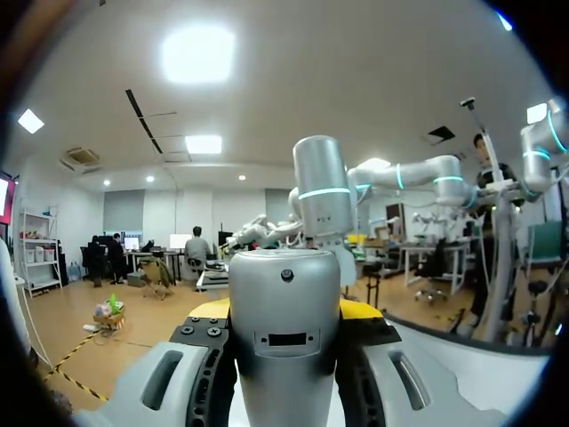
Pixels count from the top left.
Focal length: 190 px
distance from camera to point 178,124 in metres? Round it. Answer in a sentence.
Point 178,124 is at a depth of 2.1 metres.
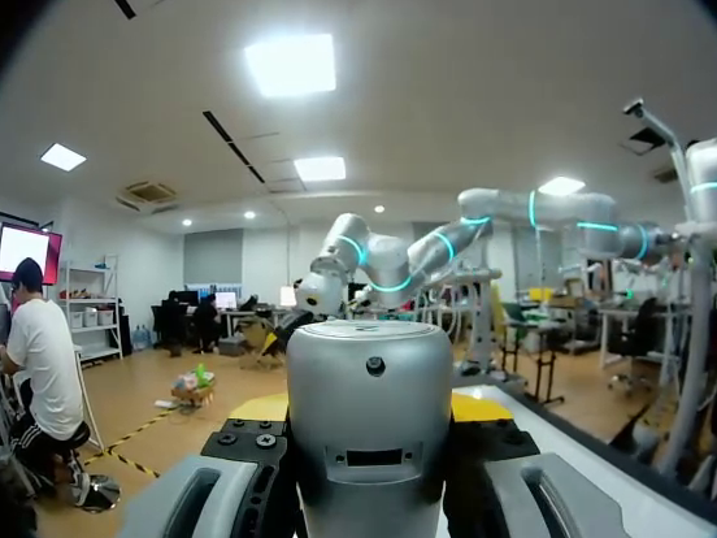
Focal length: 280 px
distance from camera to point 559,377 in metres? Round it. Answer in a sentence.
Point 559,377 is at a depth of 2.3 metres.
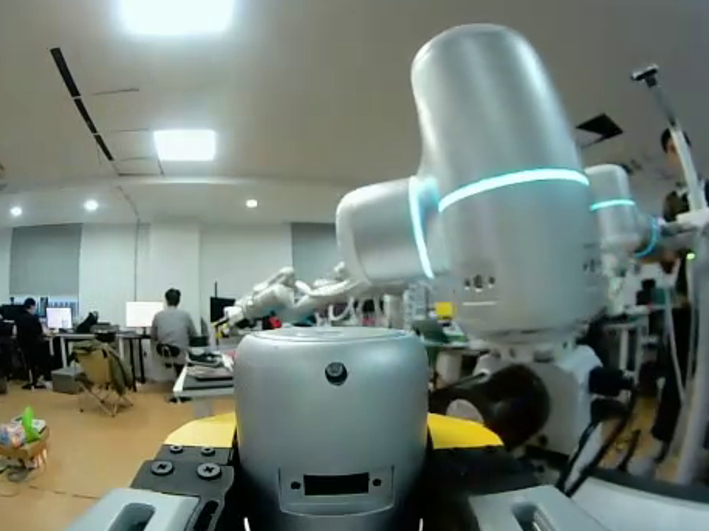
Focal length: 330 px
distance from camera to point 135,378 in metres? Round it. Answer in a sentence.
Point 135,378 is at a depth of 3.7 metres.
